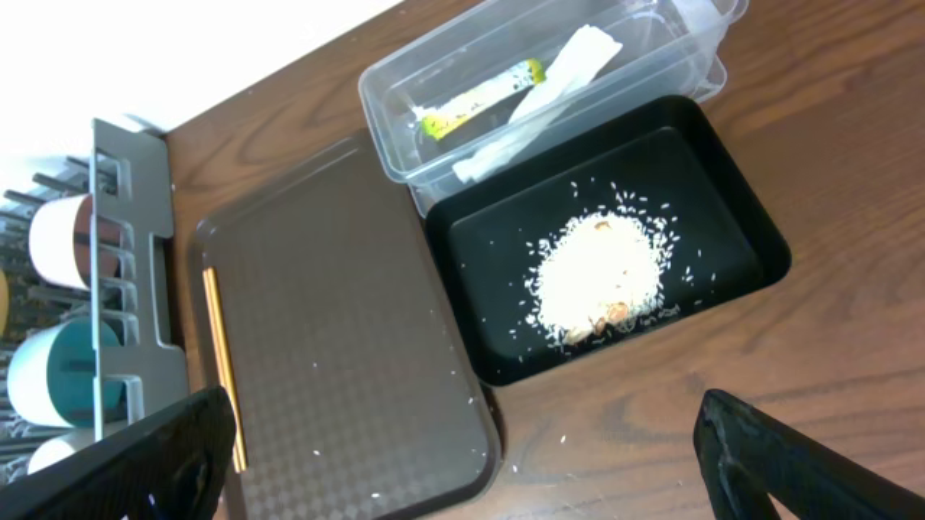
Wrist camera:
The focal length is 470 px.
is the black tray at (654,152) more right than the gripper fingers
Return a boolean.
true

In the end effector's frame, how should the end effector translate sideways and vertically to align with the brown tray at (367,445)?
Aligning the claw with the brown tray at (367,445) in the gripper frame takes 9.1 cm left and 28.9 cm down.

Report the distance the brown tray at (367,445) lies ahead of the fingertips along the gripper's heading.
Moving straight along its axis, the tool tip reaches the level of the brown tray at (367,445) after 27.1 cm.

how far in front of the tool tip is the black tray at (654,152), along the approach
The axial distance from the jaws to the black tray at (654,152) is 37.6 cm.

